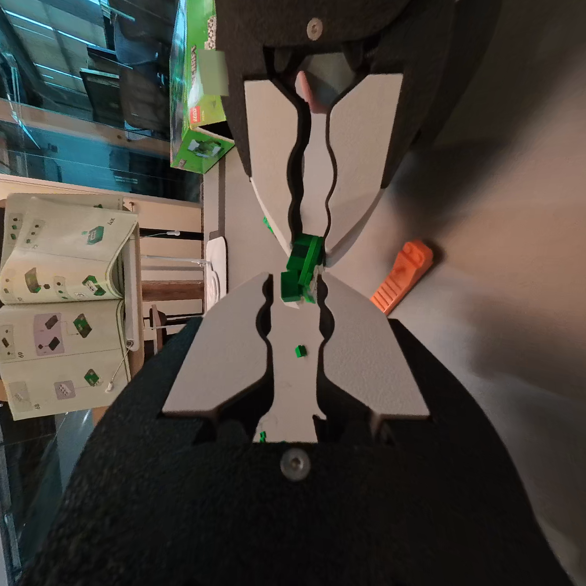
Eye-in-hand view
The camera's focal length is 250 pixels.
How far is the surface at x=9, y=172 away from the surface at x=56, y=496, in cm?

Somewhere around 429.6 cm.

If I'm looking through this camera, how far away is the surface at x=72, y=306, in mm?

It's roughly 415 mm from the lens.

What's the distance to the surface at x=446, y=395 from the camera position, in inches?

Approximately 2.7 in.

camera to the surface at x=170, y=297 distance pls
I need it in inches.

That's 95.2 in.

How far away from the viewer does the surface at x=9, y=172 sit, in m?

2.976 m or so.

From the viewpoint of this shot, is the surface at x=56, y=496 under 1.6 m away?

nope

